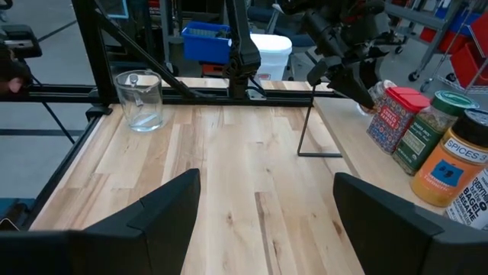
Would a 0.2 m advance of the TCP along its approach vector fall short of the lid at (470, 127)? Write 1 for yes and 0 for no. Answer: 0
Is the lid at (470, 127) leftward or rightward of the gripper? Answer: Right.
